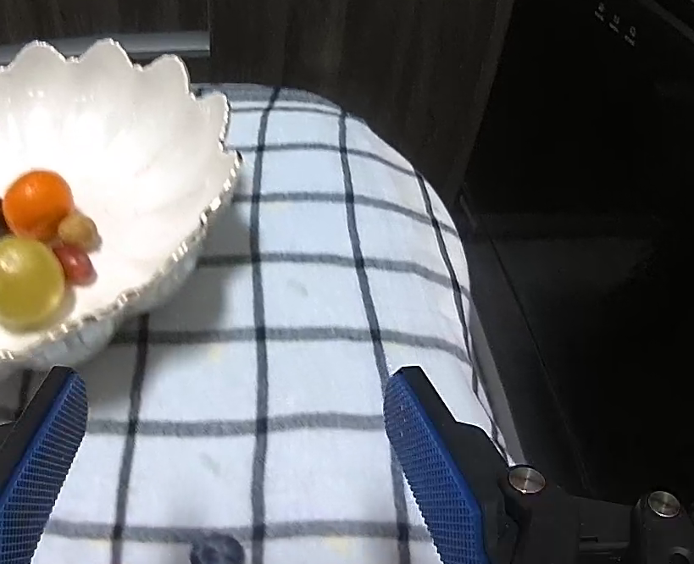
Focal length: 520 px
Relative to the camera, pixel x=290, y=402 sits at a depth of 24.5 cm.
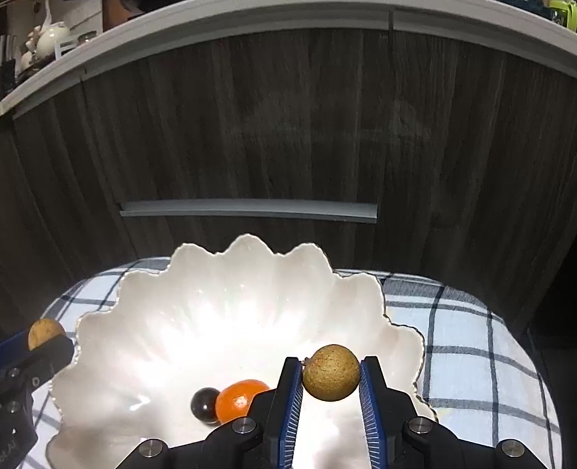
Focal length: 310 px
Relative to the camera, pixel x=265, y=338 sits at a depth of 26.9 cm.
